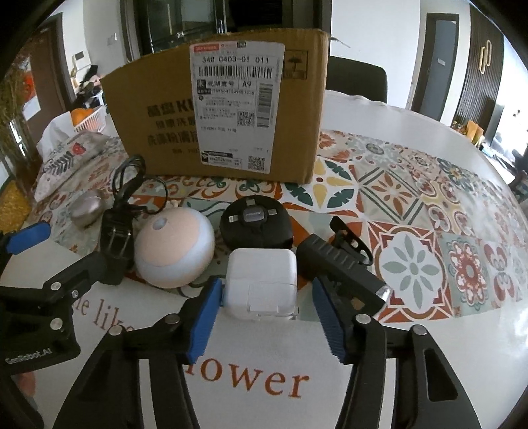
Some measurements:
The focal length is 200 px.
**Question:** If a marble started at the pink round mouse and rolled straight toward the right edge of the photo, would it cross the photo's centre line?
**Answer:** yes

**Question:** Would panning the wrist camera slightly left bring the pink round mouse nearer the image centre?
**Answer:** yes

